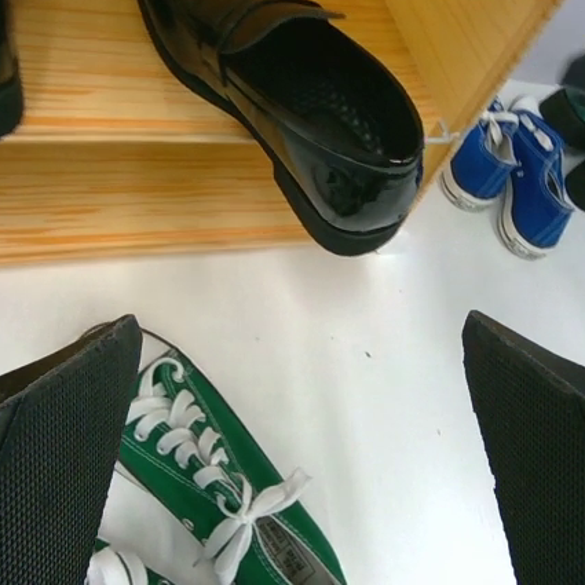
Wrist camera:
- If the items were numbered upward starting from the bottom of the picture, which of the green sneaker at <190, 453> or the black shoe at <251, 47> gets the larger number?
(A) the green sneaker
(B) the black shoe
- B
- If the robot grabbed at the view's centre and missed the green sneaker at <190, 453>, which way should the next attempt move, left or right?
(A) left
(B) right
- A
- In an unaltered print of this photo, which half, right or left, should you tell a friend to check for the green sneaker at <190, 453>?
(A) right
(B) left
- B
